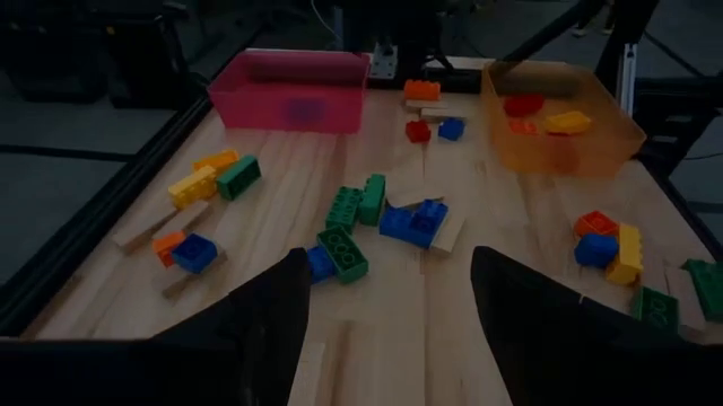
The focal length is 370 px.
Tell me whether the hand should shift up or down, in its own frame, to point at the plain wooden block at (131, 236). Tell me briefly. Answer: It's down.
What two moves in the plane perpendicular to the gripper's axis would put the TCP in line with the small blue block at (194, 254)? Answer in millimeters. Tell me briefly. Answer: You'd move 187 mm to the left and 121 mm down.
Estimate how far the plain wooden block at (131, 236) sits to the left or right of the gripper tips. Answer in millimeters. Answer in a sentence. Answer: Centering the tool tip on the plain wooden block at (131, 236) calls for a sideways translation of 283 mm to the left.
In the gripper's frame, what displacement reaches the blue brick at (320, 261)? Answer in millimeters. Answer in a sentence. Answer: Shift 58 mm to the left, 133 mm down and 251 mm forward.
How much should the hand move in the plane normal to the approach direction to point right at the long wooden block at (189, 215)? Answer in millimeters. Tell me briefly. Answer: You'd move 227 mm to the left and 109 mm down.
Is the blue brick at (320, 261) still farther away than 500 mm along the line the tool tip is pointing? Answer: no
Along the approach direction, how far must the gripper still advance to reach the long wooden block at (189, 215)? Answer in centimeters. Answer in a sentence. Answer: Projected onto the approach axis, the distance from the fingertips to the long wooden block at (189, 215) comes to 32.1 cm.
